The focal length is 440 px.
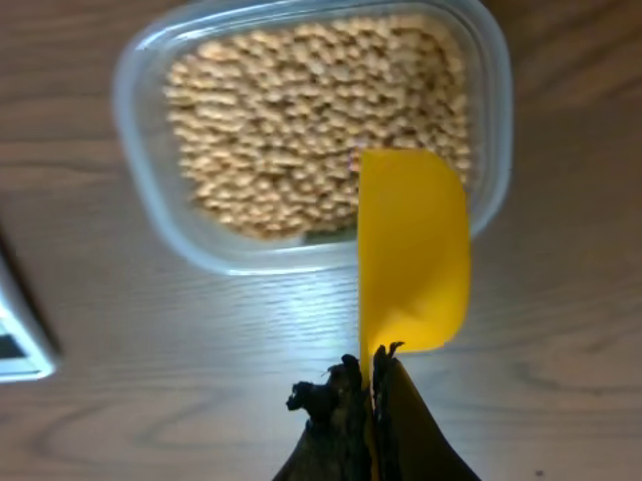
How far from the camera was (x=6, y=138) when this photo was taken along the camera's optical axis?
0.270 m

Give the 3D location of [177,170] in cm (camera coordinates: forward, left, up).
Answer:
(20.8, 6.7, 3.3)

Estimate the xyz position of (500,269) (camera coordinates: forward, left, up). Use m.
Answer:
(0.277, -0.119, -0.019)

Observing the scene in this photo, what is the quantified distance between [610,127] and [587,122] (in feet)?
0.046

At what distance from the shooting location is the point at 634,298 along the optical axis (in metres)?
0.278

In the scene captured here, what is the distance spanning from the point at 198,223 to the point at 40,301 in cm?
18.4

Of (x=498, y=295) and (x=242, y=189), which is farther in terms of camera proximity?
(x=498, y=295)

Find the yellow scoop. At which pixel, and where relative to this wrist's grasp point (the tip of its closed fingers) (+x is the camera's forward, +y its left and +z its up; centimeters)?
(415,254), offset (1.3, -1.7, 3.1)

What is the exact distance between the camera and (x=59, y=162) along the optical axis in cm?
27.4

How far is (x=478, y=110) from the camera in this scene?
0.596ft

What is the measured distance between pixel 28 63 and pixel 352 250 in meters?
0.207

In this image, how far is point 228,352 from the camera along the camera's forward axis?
329 millimetres

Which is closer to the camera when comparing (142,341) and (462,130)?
(462,130)

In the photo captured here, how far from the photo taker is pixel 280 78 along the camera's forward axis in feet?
0.619

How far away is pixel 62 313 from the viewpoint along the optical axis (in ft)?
1.068

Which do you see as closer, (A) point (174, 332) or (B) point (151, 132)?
(B) point (151, 132)

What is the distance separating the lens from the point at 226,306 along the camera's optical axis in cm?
31.1

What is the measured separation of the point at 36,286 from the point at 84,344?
0.054 m
